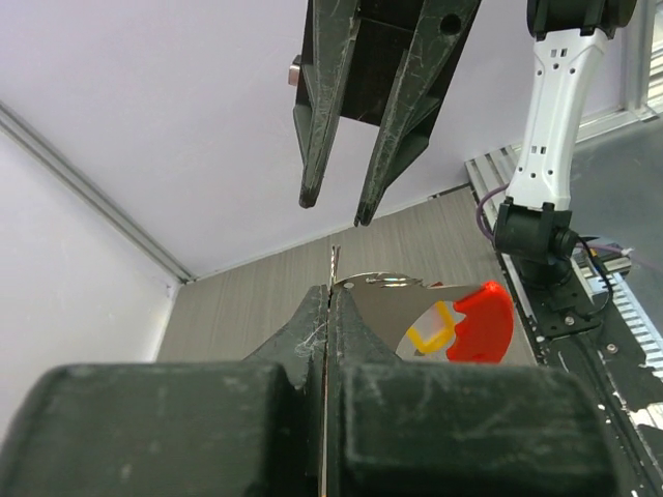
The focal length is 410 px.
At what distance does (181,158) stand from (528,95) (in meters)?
0.650

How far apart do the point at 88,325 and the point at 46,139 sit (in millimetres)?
361

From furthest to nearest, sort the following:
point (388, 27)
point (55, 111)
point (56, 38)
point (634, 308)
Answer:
point (55, 111) > point (56, 38) > point (634, 308) > point (388, 27)

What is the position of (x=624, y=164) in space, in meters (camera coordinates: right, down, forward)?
(0.462, -0.137, 0.634)

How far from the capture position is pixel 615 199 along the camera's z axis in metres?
0.602

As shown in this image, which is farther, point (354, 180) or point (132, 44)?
point (354, 180)

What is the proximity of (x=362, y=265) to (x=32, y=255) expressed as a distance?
582mm

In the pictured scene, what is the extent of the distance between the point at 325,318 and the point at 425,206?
70.1 centimetres

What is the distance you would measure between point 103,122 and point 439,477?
0.861 metres

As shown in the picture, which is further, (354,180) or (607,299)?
(354,180)

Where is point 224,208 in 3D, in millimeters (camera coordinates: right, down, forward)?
(-233, -90, 877)

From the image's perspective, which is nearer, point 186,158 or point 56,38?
point 56,38

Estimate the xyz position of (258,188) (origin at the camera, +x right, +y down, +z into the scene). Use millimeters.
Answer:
(-152, -127, 840)

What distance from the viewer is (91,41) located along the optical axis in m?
0.636

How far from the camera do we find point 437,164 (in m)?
0.801

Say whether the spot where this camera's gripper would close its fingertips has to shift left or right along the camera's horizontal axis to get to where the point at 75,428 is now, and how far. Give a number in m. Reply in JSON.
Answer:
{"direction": "left", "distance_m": 0.018}

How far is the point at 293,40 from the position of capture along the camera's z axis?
63.6 cm

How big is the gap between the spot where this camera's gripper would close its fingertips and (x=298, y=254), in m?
0.711

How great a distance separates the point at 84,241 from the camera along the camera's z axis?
0.802 meters

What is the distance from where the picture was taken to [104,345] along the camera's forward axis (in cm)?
77.6

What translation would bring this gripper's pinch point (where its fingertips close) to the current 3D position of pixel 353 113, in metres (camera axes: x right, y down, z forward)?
(0.014, -0.088, 0.061)

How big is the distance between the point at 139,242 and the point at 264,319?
37.3 cm

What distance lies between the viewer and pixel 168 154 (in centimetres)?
78.2

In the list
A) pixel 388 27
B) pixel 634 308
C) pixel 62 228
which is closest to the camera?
pixel 388 27

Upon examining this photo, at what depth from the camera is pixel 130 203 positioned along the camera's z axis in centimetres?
86.6

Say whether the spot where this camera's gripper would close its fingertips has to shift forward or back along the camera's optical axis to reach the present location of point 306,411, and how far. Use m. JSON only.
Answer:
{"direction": "back", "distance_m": 0.100}

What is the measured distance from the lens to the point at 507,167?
738 millimetres
